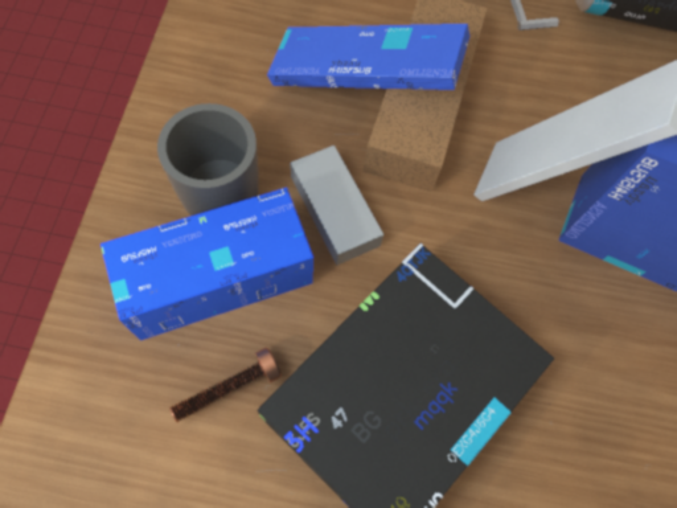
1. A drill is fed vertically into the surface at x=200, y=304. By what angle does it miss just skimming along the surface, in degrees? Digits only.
0
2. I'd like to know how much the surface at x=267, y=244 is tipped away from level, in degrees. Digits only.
0
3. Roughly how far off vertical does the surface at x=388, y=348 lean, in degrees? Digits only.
90
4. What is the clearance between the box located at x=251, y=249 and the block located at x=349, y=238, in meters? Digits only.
0.014
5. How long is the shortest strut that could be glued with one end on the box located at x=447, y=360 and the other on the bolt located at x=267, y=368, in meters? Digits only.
0.007
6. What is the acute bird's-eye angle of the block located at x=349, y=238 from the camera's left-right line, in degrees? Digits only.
64
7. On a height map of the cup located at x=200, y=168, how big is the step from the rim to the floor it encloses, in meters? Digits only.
0.051
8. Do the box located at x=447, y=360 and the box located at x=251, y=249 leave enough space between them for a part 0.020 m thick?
Yes
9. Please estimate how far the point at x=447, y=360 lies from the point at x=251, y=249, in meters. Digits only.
0.120
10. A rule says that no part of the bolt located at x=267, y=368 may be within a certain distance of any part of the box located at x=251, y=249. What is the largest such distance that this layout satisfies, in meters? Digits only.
0.030
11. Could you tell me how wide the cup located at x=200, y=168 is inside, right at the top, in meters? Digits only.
0.045
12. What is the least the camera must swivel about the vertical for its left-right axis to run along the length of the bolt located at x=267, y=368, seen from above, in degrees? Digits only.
29
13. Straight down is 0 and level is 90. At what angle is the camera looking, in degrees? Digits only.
22
